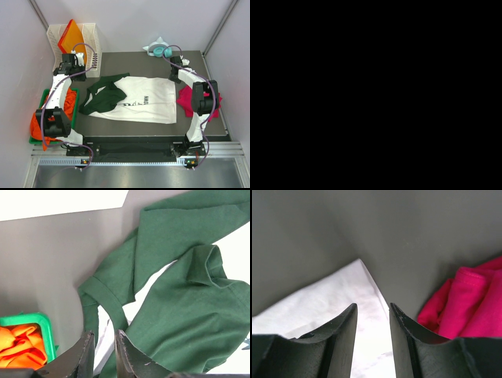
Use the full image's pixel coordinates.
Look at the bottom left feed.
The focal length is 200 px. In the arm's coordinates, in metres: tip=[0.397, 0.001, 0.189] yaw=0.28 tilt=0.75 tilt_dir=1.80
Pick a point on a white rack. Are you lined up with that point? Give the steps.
White rack: pixel (38, 200)
Spot straight below the gripper: (100, 308)
Gap right in the picture ≈ -0.072 m
Gap up in the picture ≈ 0.135 m
Picture right, in the arm's axes = (cos(yaw), sin(yaw)) = (cos(0.28), sin(0.28)) = (0.961, 0.276)
Picture up, in the arm's axes = (-sin(yaw), cos(yaw)) = (-0.276, 0.961)
Move = gap right × picture right + gap up × picture up = -0.072 × (0.961, 0.276) + 0.135 × (-0.276, 0.961) = (-0.106, 0.110) m
Goal = tip + move = (0.397, 0.001) + (-0.106, 0.110) = (0.291, 0.111) m
Length of the move = √((-0.106)² + 0.110²) = 0.153 m
Lined up (within 0.02 m)? 0.153 ≥ 0.02, so no
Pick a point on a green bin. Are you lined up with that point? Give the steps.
Green bin: pixel (46, 326)
Spot straight below the gripper: (100, 308)
Gap right in the picture ≈ -0.070 m
Gap up in the picture ≈ -0.017 m
Picture right, in the arm's axes = (cos(yaw), sin(yaw)) = (cos(0.28), sin(0.28)) = (0.961, 0.276)
Picture up, in the arm's axes = (-sin(yaw), cos(yaw)) = (-0.276, 0.961)
Move = gap right × picture right + gap up × picture up = -0.070 × (0.961, 0.276) + (-0.017) × (-0.276, 0.961) = (-0.063, -0.036) m
Goal = tip + move = (0.397, 0.001) + (-0.063, -0.036) = (0.334, -0.035) m
Length of the move = √((-0.063)² + (-0.036)²) = 0.073 m
Lined up (within 0.02 m)? 0.073 ≥ 0.02, so no
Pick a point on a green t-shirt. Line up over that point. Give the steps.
Green t-shirt: pixel (182, 314)
Spot straight below the gripper: (100, 308)
Gap right in the picture ≈ 0.119 m
Gap up in the picture ≈ -0.006 m
Picture right, in the arm's axes = (cos(yaw), sin(yaw)) = (cos(0.28), sin(0.28)) = (0.961, 0.276)
Picture up, in the arm's axes = (-sin(yaw), cos(yaw)) = (-0.276, 0.961)
Move = gap right × picture right + gap up × picture up = 0.119 × (0.961, 0.276) + (-0.006) × (-0.276, 0.961) = (0.116, 0.027) m
Goal = tip + move = (0.397, 0.001) + (0.116, 0.027) = (0.513, 0.028) m
Length of the move = √(0.116² + 0.027²) = 0.119 m
Lined up already (within 0.02 m)? 0.119 ≥ 0.02, so no
